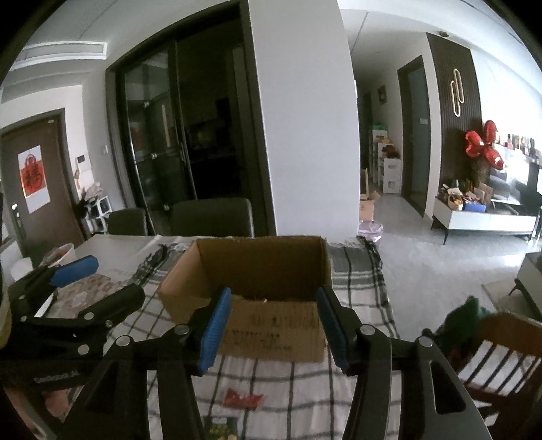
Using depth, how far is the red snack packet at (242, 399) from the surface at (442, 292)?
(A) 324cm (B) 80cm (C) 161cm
(C)
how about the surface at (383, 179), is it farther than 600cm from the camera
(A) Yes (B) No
(B)
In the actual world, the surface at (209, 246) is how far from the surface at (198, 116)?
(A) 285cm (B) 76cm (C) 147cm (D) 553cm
(C)
